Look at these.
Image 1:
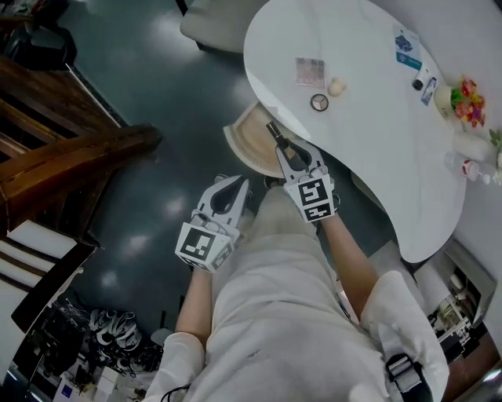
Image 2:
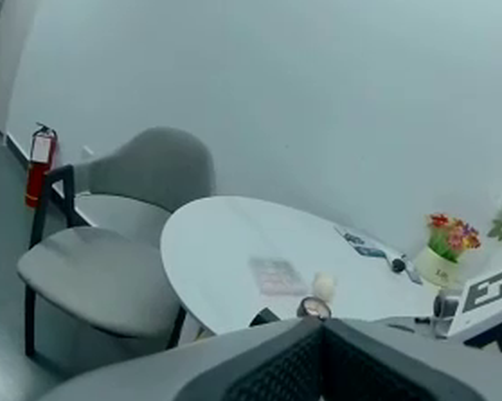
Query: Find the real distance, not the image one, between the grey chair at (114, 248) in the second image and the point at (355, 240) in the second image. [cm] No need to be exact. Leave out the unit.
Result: 74
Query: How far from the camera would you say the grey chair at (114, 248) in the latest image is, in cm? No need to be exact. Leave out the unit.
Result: 85
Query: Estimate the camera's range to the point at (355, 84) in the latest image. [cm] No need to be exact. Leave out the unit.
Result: 75
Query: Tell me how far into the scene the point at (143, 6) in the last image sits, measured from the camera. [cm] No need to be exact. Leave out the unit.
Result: 110
